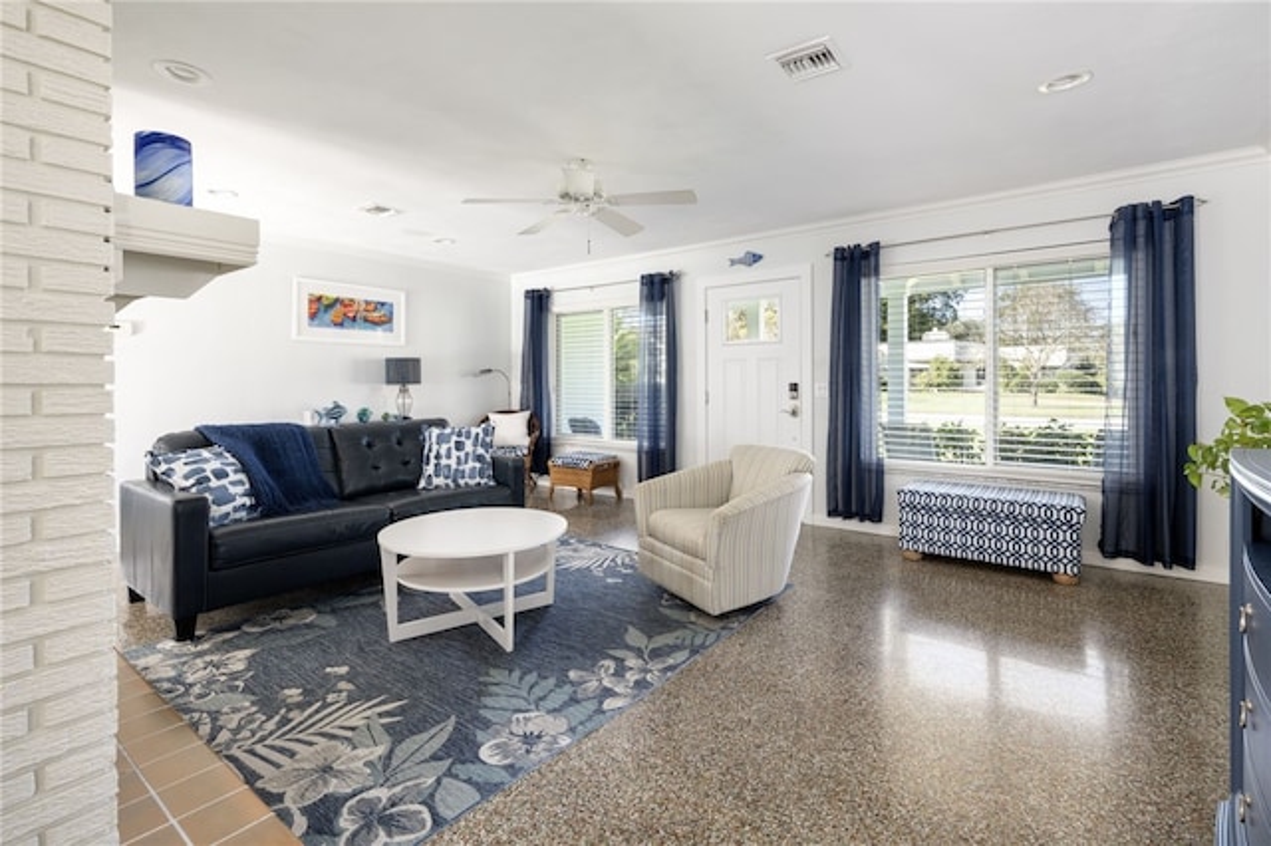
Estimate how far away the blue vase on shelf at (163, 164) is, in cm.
130.5
